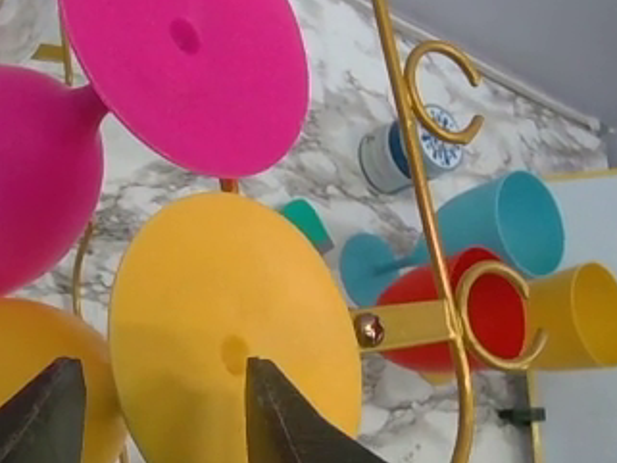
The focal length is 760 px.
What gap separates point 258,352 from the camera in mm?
171

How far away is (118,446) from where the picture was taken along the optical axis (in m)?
0.219

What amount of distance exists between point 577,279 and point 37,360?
49.6 centimetres

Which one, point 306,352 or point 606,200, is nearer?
point 306,352

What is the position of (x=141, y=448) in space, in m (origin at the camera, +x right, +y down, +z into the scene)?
(-0.031, 0.041, 0.137)

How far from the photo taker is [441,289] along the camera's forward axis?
23.5 cm

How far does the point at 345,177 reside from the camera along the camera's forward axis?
71.9 centimetres

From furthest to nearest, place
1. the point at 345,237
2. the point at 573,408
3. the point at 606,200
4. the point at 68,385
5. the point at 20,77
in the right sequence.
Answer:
the point at 606,200, the point at 573,408, the point at 345,237, the point at 20,77, the point at 68,385

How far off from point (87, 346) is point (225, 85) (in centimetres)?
9.0

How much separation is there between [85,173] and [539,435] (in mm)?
647

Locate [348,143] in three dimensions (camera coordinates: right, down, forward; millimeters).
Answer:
(36, -83, 734)

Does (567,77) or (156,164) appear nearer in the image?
(156,164)

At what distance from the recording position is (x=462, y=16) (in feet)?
2.811

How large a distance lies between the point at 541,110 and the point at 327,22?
350 mm

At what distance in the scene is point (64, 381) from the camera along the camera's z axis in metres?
0.123

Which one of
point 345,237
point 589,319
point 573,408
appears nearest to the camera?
point 589,319

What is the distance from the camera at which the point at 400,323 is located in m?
0.216

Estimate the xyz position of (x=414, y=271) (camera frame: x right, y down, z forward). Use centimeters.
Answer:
(7.3, 2.9, 54.7)

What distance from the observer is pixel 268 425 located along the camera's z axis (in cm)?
10.7

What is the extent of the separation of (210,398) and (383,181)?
0.585 meters

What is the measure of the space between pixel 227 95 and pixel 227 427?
8.0 centimetres

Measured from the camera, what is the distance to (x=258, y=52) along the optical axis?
197 millimetres
